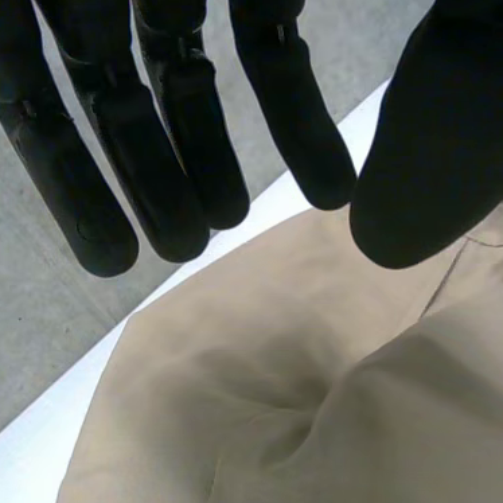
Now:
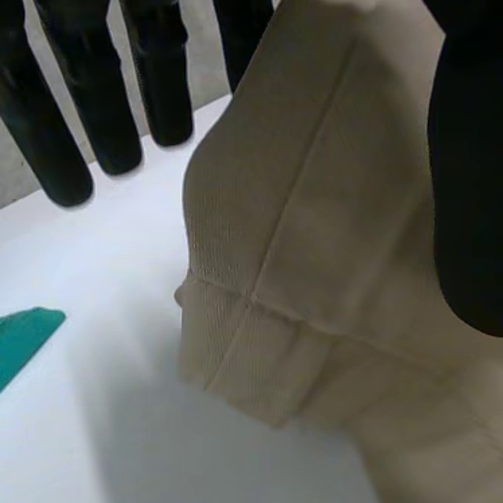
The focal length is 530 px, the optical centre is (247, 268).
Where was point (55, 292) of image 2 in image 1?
out of view
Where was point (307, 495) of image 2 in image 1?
out of view
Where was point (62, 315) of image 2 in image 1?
out of view
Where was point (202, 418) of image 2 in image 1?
out of view
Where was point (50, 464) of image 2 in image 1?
out of view
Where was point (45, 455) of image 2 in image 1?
out of view
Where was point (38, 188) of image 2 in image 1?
out of view
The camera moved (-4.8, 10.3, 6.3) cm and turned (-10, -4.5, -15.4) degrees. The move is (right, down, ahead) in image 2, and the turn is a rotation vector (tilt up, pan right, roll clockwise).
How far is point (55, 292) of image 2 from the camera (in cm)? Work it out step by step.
In image 1: out of view, so can't triangulate
Depth by eye ≈ 30.8 cm
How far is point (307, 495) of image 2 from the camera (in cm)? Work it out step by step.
In image 1: out of view, so can't triangulate
Depth by eye ≈ 13.8 cm
